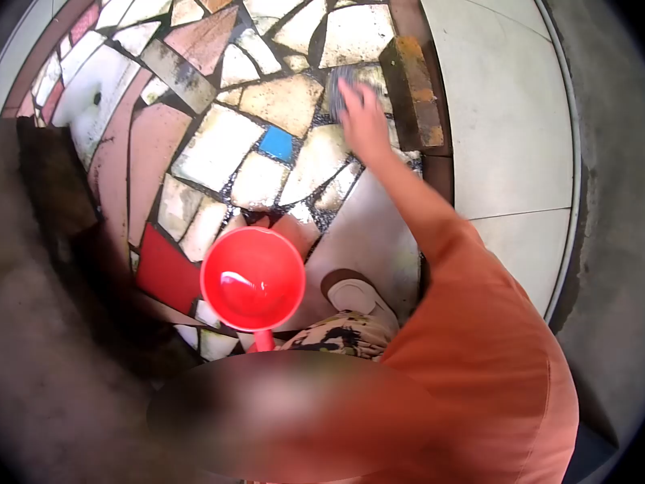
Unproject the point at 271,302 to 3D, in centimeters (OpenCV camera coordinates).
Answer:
(-10.4, 12.3, 49.1)

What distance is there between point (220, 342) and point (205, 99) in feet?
2.118

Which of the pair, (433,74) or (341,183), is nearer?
(433,74)

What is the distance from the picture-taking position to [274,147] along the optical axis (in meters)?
0.492

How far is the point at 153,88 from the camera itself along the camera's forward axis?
0.415 metres

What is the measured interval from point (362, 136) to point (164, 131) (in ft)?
1.478

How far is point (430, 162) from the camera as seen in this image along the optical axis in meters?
0.475

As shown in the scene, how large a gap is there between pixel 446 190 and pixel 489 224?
120 mm

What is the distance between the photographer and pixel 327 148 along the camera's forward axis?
0.499 meters

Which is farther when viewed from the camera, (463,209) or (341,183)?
(341,183)

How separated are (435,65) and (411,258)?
436 millimetres

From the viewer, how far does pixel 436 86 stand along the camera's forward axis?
0.362m

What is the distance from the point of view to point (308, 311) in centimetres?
61.1

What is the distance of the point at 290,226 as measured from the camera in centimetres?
54.3

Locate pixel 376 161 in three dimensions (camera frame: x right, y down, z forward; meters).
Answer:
(0.085, -0.125, 0.368)

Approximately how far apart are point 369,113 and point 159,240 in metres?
0.564

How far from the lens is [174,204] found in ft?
1.683

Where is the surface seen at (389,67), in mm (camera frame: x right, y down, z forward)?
(143, -358, 406)

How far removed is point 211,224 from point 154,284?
27.1 cm

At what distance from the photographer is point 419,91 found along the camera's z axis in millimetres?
371
